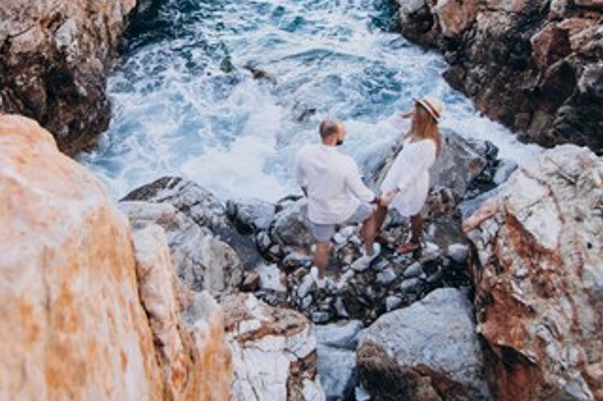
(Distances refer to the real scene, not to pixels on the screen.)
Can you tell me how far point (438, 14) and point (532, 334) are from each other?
30.8ft

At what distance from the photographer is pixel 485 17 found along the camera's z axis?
1111cm

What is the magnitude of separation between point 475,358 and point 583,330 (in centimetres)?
102

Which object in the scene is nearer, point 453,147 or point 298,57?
point 453,147

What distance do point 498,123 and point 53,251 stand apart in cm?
991

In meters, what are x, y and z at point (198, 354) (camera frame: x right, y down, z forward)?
(-0.69, 1.00, 3.76)

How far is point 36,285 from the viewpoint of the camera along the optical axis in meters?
2.25

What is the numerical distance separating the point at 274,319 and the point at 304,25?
1156 centimetres

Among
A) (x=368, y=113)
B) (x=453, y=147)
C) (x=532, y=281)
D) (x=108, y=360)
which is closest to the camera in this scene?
(x=108, y=360)

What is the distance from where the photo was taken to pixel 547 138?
382 inches

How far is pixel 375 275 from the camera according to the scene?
7.26 metres

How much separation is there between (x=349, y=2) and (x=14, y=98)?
10790 millimetres

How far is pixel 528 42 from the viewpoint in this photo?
10132 mm

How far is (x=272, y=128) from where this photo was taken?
38.3ft

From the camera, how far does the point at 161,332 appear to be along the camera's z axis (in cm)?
344

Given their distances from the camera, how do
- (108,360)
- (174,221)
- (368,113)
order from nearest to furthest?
(108,360) < (174,221) < (368,113)

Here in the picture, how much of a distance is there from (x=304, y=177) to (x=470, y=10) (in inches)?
287

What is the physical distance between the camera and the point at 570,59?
918cm

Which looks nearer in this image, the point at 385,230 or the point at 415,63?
the point at 385,230

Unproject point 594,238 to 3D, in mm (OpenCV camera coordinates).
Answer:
(2494, 282, 5136)

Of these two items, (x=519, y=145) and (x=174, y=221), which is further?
(x=519, y=145)

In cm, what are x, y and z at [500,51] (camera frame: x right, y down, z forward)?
(380, -292, 1078)

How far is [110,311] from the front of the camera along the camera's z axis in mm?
2857
